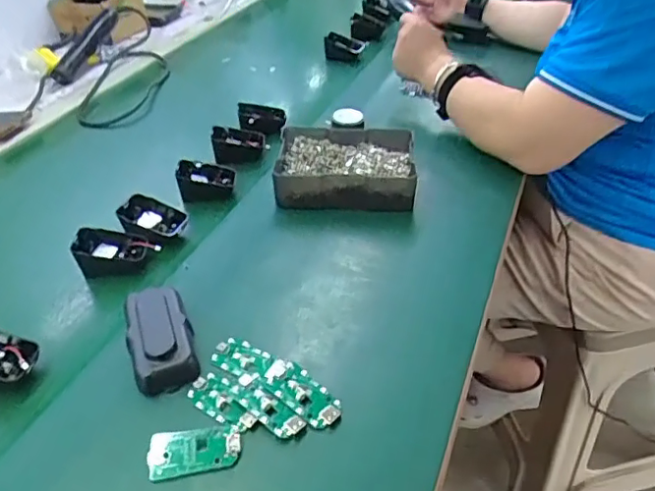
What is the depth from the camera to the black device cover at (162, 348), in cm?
47.5
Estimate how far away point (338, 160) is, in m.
0.646
